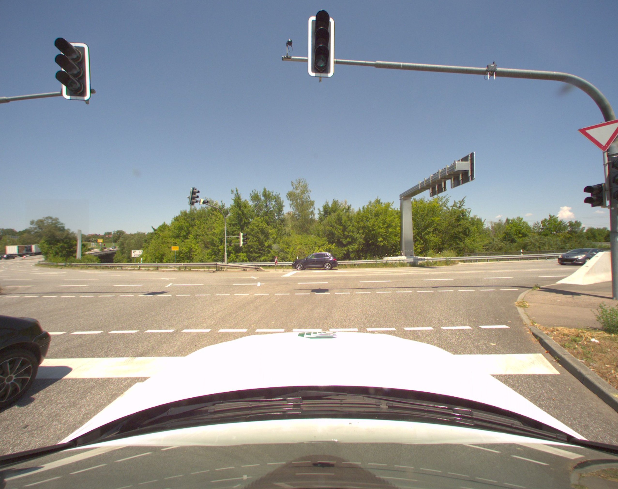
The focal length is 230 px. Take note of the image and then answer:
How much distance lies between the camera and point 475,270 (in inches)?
634

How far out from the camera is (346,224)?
26670 mm

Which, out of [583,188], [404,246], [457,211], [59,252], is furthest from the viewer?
[59,252]

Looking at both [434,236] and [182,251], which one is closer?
[434,236]

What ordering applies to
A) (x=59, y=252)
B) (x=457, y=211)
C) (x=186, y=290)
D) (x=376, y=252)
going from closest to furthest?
(x=186, y=290) → (x=376, y=252) → (x=457, y=211) → (x=59, y=252)

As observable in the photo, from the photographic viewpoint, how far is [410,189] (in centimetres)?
2423

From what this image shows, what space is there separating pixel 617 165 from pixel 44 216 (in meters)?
52.9

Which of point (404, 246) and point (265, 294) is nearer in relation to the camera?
point (265, 294)

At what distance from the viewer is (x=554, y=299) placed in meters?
5.90

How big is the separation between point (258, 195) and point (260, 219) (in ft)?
15.4

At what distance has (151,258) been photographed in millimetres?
41712

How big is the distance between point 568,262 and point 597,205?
1995 cm

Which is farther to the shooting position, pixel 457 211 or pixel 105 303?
pixel 457 211

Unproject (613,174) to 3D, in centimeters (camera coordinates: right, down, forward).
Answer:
(728, -165, 542)

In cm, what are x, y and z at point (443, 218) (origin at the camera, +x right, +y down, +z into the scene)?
(1922, -362, 3302)

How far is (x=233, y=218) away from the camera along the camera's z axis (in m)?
31.9

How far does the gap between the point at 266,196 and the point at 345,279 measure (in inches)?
992

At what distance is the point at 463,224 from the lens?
32.8 m

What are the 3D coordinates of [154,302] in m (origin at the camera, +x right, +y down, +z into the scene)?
(-4.67, 1.72, 7.23)

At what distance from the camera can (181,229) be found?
40.3m

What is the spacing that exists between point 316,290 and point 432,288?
412cm

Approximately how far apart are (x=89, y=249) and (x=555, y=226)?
127653 mm

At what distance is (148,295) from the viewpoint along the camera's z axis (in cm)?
849
